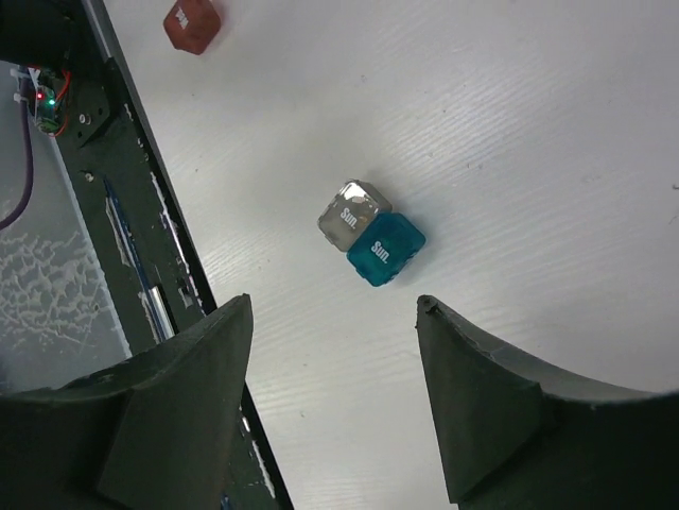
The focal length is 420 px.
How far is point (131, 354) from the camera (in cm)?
40.1
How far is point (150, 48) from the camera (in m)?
0.348
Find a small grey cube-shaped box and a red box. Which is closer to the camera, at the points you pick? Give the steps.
Small grey cube-shaped box: pixel (359, 202), depth ≈ 24.2 cm
Red box: pixel (192, 23), depth ≈ 29.1 cm
Depths: 24.2 < 29.1
Closer: small grey cube-shaped box
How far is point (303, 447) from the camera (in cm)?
31.3
